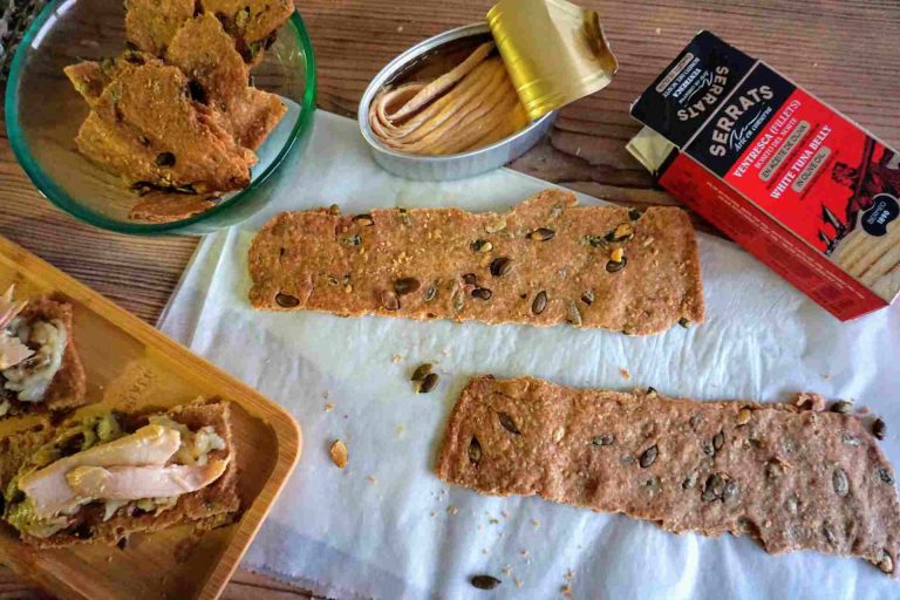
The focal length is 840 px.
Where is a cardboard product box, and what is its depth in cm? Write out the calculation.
Position in the image: (776, 172)
Edge pixels: (663, 72), (898, 283)
Apparent span = √((898 - 663)² + (283 - 72)²) = 316 px
Real span ≈ 14.9 cm
Depth = focal length × real span / apparent span = 840 × 14.9 / 316 = 39.6 cm
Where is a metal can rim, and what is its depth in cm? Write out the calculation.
Position in the image: (408, 60)
Edge pixels: (363, 95), (553, 111)
Apparent span = √((553 - 363)² + (111 - 95)²) = 191 px
Real span ≈ 9.9 cm
Depth = focal length × real span / apparent span = 840 × 9.9 / 191 = 43.5 cm
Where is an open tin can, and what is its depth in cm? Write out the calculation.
Position in the image: (429, 68)
Edge pixels: (399, 56), (490, 169)
Apparent span = √((490 - 399)² + (169 - 56)²) = 145 px
Real span ≈ 7.6 cm
Depth = focal length × real span / apparent span = 840 × 7.6 / 145 = 44.0 cm
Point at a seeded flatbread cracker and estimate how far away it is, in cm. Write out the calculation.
Position in the image: (485, 264)
Edge pixels: (250, 260), (696, 267)
Apparent span = √((696 - 250)² + (267 - 260)²) = 446 px
Real span ≈ 23.6 cm
Depth = focal length × real span / apparent span = 840 × 23.6 / 446 = 44.4 cm
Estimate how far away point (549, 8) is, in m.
0.415
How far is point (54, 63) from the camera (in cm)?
42.7
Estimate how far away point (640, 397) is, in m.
0.433
